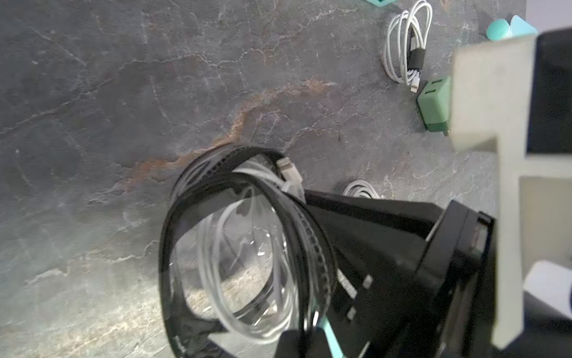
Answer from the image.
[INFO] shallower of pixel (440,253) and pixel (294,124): Pixel (440,253).
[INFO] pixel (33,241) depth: 14 centimeters.
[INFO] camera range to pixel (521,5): 50 centimeters.
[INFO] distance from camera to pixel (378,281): 11 centimeters.
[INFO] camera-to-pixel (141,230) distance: 17 centimeters.
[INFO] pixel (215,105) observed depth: 19 centimeters.
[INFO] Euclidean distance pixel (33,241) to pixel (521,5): 72 centimeters.
